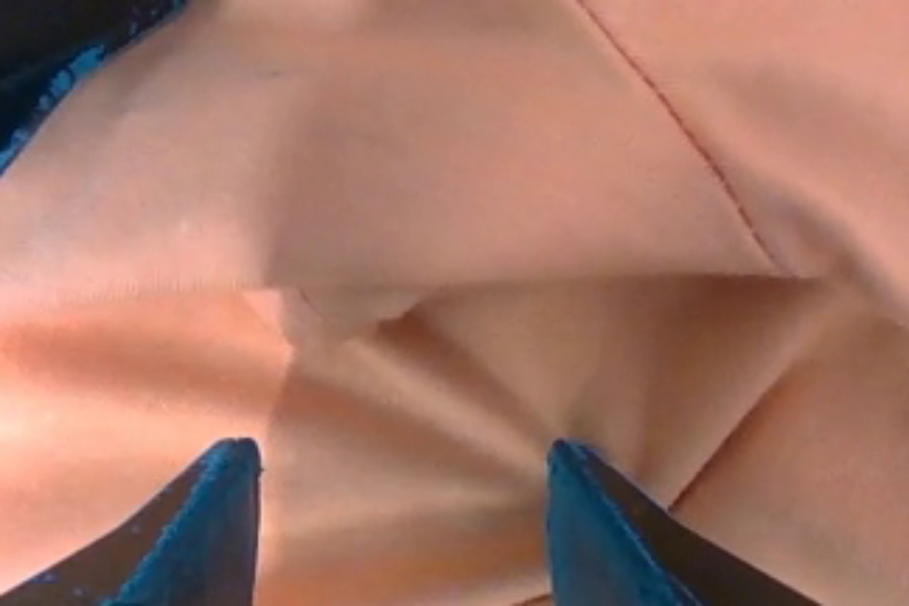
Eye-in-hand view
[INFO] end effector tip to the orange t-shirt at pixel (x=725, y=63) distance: 6.7 cm.
